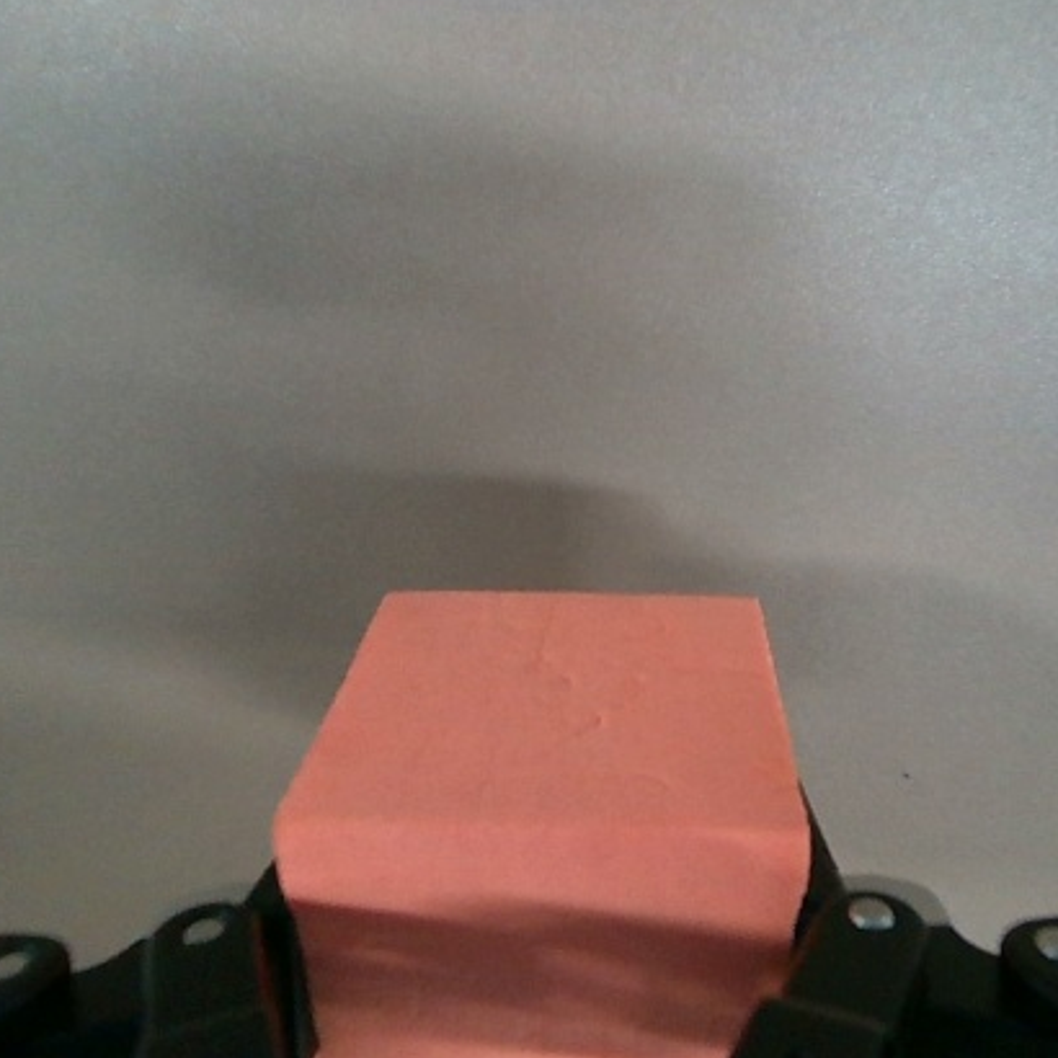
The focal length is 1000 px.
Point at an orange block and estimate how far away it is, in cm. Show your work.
Position in the image: (540, 824)
Edges: (277, 828), (806, 828)
Size in the image = 806 − 277 = 529 px
Physical size ≈ 6.1 cm
Depth = focal length × physical size ÷ size in the image = 1000 × 6.1 ÷ 529 = 11.5 cm
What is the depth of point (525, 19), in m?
0.210
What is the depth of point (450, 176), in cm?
21.9
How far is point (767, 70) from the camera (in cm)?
20.9
